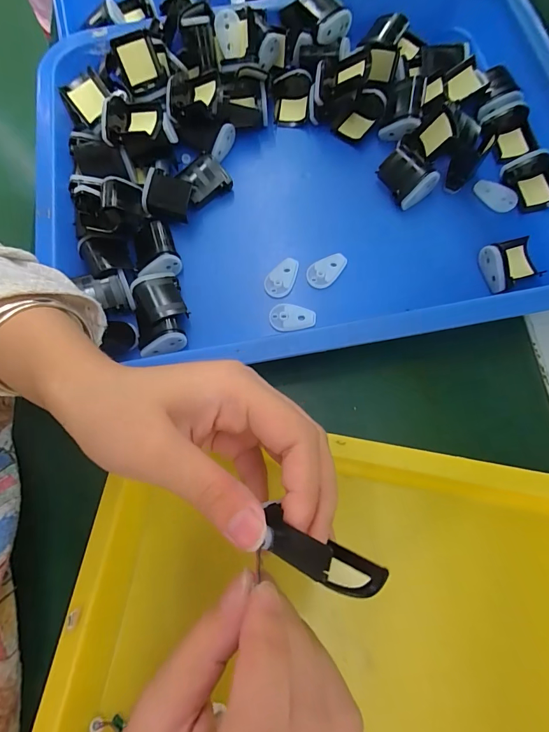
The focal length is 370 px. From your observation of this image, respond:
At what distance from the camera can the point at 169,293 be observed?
28.3 centimetres

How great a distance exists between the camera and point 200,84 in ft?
1.003

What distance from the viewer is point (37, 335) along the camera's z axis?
0.618 feet

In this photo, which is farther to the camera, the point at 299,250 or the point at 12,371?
the point at 299,250

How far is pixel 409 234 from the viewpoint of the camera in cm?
30.2

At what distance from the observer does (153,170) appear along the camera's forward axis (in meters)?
0.299

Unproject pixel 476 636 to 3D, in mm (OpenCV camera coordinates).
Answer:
(136, 182, 246)

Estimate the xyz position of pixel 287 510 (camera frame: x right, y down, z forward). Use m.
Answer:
(0.005, 0.052, 0.131)

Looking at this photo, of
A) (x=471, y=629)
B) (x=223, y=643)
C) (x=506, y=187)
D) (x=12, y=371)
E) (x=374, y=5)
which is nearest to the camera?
(x=223, y=643)

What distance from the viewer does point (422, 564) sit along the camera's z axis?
26.3cm

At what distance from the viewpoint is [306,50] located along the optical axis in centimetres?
32.4

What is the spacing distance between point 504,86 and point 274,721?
17.22 inches

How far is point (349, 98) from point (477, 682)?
0.447 m

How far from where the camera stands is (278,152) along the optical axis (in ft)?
1.100

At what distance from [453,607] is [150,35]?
49.3 cm

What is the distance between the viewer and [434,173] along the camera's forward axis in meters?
0.291

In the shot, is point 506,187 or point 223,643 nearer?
point 223,643

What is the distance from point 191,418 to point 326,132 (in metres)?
0.311

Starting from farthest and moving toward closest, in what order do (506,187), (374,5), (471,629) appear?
1. (374,5)
2. (506,187)
3. (471,629)

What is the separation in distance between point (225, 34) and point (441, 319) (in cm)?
31.8

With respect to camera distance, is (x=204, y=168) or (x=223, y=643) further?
(x=204, y=168)

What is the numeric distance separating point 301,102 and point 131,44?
14.9 centimetres

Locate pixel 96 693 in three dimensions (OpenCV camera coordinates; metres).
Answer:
(-0.110, 0.203, 0.227)
